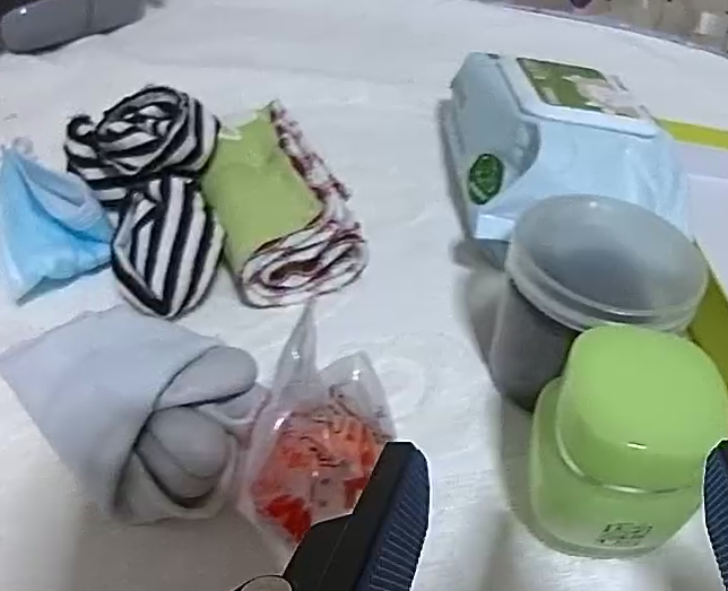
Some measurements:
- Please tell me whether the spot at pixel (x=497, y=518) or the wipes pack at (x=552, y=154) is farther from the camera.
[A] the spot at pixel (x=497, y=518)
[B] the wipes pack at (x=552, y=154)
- [B] the wipes pack at (x=552, y=154)
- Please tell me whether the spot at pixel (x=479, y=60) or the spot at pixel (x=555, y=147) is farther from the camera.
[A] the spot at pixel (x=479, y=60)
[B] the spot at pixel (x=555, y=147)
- [A] the spot at pixel (x=479, y=60)
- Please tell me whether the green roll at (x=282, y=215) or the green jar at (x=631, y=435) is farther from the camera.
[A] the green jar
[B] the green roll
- [B] the green roll
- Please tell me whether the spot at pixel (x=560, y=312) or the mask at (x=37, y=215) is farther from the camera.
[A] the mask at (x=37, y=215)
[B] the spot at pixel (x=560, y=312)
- [A] the mask at (x=37, y=215)
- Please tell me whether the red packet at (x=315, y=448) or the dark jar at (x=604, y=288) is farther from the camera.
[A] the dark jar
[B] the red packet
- [A] the dark jar
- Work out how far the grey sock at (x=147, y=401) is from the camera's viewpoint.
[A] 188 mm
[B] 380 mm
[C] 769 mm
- [A] 188 mm
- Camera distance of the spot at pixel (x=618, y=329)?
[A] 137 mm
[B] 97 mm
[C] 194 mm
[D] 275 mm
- [C] 194 mm
